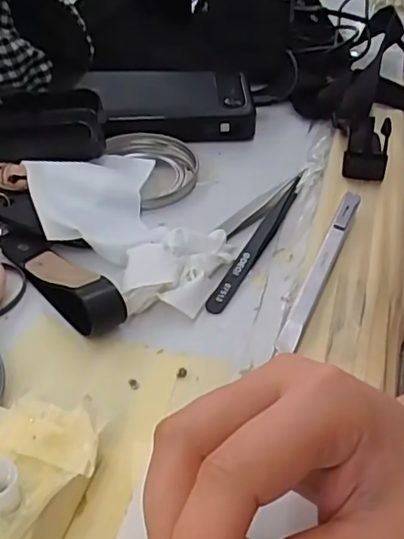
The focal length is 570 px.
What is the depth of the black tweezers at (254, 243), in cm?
35.1
